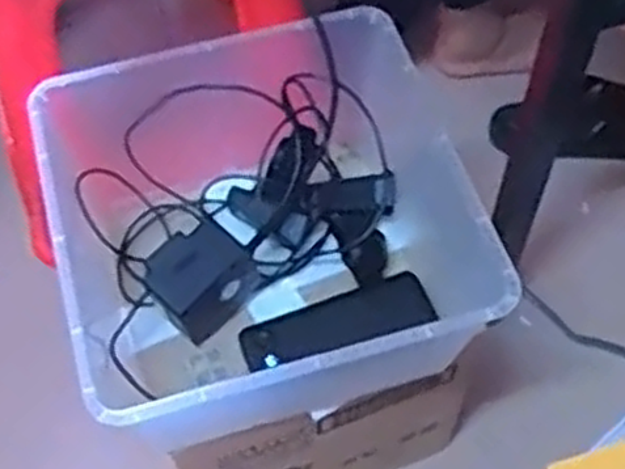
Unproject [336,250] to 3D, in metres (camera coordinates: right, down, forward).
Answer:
(0.021, 0.014, 0.820)

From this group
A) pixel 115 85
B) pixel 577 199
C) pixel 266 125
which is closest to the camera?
pixel 115 85

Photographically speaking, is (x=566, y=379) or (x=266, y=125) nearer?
(x=266, y=125)

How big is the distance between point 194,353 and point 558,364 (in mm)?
482

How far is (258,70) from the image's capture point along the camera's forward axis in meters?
0.804

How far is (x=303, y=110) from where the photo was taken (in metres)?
0.792

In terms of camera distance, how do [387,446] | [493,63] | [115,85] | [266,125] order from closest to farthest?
[115,85], [266,125], [387,446], [493,63]

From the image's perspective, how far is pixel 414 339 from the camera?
628 millimetres

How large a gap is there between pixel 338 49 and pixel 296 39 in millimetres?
42

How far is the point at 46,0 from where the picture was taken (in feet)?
2.941

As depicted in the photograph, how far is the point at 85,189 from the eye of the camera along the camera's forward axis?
789mm

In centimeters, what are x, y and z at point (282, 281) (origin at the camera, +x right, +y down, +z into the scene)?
(-2.6, 4.0, 80.9)

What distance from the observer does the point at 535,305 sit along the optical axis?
1117 millimetres

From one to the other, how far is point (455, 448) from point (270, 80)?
474 millimetres

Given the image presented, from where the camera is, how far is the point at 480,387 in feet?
3.479

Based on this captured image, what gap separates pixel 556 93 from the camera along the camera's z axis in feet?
2.451

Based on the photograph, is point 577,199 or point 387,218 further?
point 577,199

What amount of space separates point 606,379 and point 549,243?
17.7 cm

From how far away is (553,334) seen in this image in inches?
43.12

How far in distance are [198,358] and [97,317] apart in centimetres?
8.9

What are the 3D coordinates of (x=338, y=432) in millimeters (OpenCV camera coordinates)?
(23, 177, 839)

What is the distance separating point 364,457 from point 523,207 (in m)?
0.289
